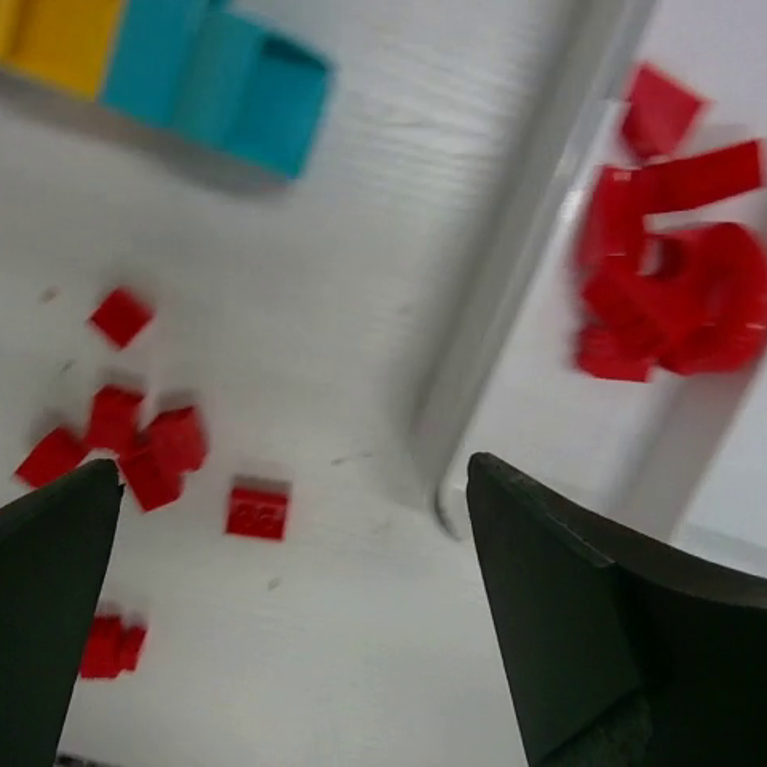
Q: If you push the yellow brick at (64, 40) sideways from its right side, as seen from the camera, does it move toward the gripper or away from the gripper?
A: away from the gripper
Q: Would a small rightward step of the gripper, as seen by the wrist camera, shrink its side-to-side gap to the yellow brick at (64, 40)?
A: no
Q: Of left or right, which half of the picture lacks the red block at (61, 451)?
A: right
